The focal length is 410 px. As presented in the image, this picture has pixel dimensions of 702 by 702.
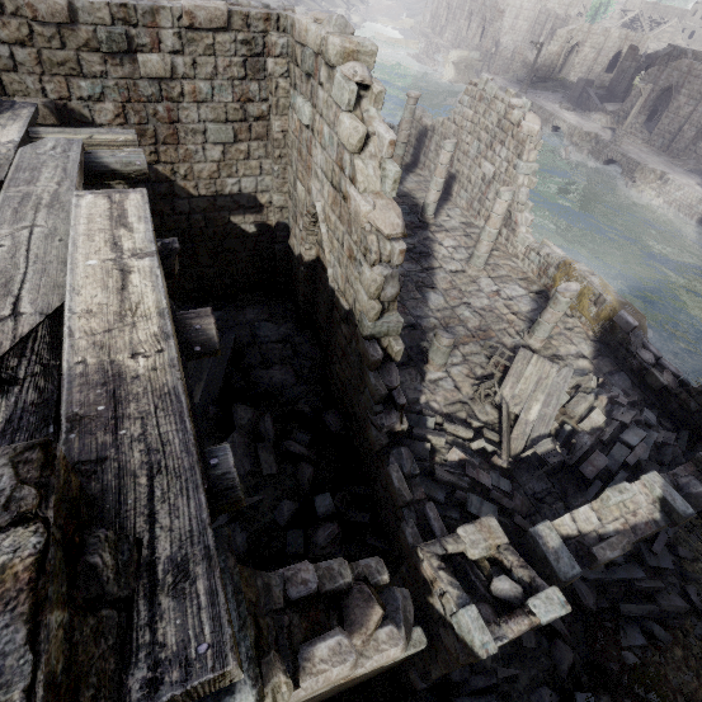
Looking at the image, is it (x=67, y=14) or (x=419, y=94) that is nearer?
(x=67, y=14)

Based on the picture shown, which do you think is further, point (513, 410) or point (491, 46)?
point (491, 46)

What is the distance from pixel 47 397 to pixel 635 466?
11.6 meters

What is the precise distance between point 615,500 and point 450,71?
64.6m

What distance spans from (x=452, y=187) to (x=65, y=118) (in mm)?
15742

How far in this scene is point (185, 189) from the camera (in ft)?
31.2

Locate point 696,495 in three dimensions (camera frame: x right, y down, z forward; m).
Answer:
(6.17, 2.57, 7.38)

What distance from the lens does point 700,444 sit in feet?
36.2

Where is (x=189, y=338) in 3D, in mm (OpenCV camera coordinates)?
(-1253, -105, 3152)

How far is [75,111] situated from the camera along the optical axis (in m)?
7.68

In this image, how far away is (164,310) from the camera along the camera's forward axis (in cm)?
298

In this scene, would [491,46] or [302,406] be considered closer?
[302,406]

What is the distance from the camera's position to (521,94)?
144 feet

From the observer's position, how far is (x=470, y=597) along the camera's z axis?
5.47 meters

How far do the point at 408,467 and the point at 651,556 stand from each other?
6.17 m

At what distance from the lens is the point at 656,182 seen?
33027mm

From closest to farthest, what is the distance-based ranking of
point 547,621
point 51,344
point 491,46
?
point 51,344
point 547,621
point 491,46

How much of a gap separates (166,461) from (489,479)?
799cm

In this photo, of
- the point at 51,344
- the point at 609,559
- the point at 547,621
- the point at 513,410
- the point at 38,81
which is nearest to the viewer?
the point at 51,344

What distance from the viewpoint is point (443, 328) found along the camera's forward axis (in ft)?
41.9

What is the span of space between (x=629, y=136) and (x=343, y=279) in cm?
4473

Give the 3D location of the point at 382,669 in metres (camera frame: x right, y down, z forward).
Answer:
(0.44, 4.41, 5.82)

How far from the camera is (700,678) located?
7.97m
